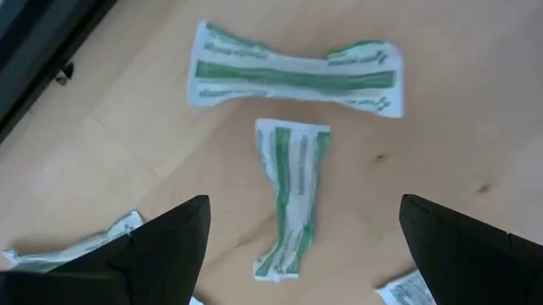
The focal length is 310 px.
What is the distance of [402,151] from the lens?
0.14 meters

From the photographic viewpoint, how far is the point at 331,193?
14.5 centimetres

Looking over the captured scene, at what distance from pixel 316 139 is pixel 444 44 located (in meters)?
0.06

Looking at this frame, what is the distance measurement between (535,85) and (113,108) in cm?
18.1

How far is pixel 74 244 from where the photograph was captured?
171mm

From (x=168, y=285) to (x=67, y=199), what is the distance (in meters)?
0.12

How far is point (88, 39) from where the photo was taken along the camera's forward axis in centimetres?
13.1

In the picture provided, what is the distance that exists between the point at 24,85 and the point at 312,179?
132mm

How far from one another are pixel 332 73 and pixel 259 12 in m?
0.04

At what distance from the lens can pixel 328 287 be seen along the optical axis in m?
0.17

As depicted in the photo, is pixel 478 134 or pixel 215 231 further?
pixel 215 231

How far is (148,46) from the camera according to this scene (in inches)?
5.12

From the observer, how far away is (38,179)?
0.521 feet

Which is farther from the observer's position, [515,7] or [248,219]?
[248,219]

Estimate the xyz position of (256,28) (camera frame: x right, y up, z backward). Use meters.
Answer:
(-0.006, 0.050, -0.123)

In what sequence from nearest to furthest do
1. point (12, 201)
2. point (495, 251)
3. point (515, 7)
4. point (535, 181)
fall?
point (495, 251), point (515, 7), point (535, 181), point (12, 201)

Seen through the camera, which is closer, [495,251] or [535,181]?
[495,251]

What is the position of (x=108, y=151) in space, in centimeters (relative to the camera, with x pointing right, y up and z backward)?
(-7.9, 0.0, -15.0)

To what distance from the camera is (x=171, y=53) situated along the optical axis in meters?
0.13

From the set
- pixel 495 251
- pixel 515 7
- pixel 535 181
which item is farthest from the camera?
pixel 535 181

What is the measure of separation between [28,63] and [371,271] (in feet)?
0.60

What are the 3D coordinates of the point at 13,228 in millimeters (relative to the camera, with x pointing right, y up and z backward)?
(-143, -42, -171)

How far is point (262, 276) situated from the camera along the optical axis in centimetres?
16.4
